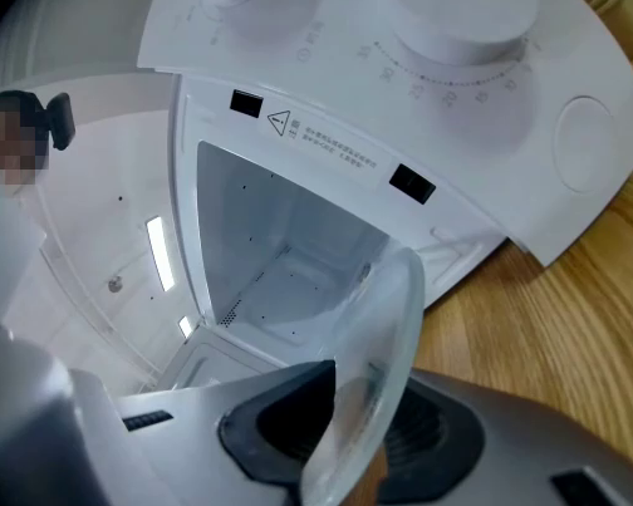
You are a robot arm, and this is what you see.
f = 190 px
[request] Estimate the distance between the camera and point 501,340.
[reply] 6.4 cm
[request] Check whether point 313,261 lies at a greater depth than point 452,328.
[reply] Yes
[request] Need depth of point 319,343 from the camera.
[reply] 31.9 cm
[request] If you measured straight from point 415,230 to point 452,328 with a ruler, what would you get?
[reply] 8.0 cm
[request] Please tell me whether point 268,258 or point 415,230 is farther from the camera.
[reply] Point 268,258
[request] Estimate the camera's range to point 442,317.
[reply] 12.4 cm
[request] Now find how far point 319,343 is from point 442,317.
[reply] 24.5 cm
